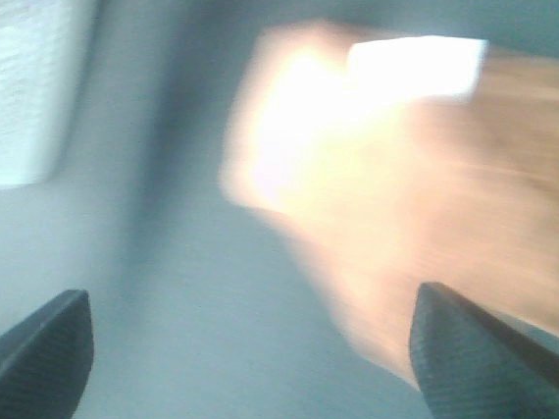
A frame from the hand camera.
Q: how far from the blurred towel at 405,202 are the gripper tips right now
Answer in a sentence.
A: I estimate 14.9cm.
